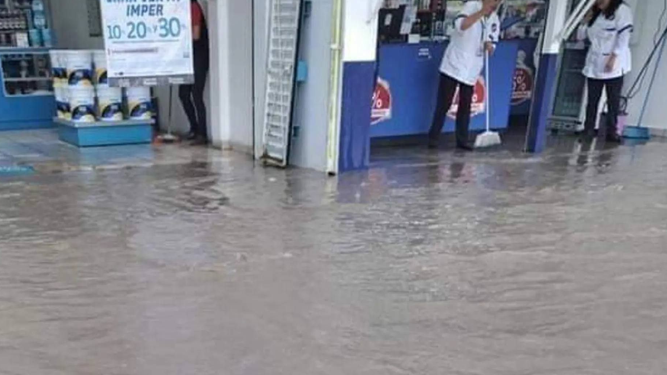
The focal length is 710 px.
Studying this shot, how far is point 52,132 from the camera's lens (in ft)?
25.5

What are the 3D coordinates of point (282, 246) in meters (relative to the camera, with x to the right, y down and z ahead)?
(-0.30, 0.34, 4.13)

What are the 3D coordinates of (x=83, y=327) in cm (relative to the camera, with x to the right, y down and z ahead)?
(-108, 60, 307)

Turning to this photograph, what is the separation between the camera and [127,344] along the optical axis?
293 centimetres

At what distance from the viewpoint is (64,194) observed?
515 cm

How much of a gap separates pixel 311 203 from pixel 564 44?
16.4ft

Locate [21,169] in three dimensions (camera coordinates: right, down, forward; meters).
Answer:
(-2.59, -0.15, 5.90)

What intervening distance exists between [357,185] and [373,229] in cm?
117

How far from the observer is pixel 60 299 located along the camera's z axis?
3340mm

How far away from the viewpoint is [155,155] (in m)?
6.64

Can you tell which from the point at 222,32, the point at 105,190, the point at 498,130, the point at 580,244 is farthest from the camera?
the point at 498,130

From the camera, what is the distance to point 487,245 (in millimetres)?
4228

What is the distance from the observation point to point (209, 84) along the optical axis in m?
7.09

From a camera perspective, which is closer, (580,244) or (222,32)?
(580,244)

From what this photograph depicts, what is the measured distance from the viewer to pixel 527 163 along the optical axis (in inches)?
264

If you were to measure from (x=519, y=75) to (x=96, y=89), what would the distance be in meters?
4.75

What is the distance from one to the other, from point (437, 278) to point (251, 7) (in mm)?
3627

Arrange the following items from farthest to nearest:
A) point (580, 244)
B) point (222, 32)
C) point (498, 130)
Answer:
point (498, 130) → point (222, 32) → point (580, 244)

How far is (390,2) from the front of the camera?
7778 millimetres

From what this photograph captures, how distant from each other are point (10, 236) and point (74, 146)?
294 centimetres

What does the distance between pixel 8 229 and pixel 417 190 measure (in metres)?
2.91

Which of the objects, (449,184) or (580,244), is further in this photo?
(449,184)

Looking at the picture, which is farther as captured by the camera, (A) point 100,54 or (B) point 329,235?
(A) point 100,54
